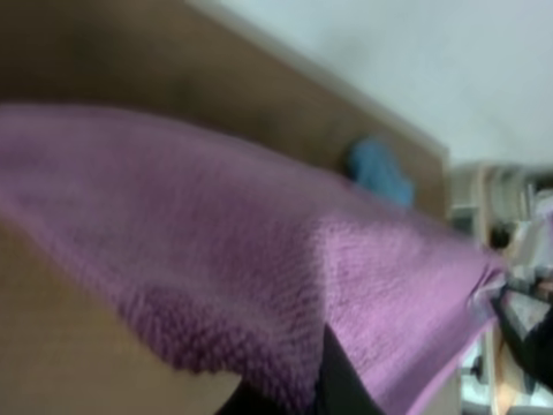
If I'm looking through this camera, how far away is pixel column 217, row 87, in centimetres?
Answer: That's 38.3 centimetres.
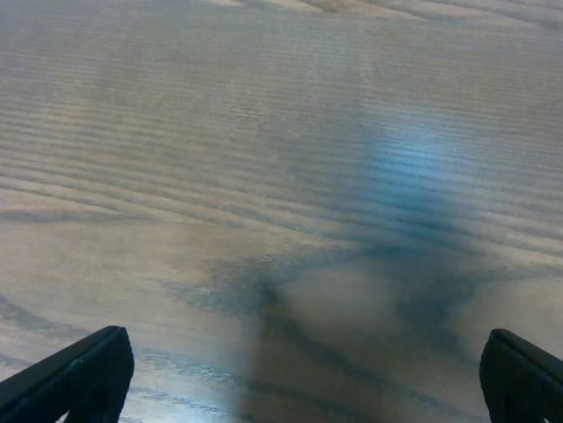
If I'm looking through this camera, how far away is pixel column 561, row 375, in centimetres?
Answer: That's 6.5 centimetres.
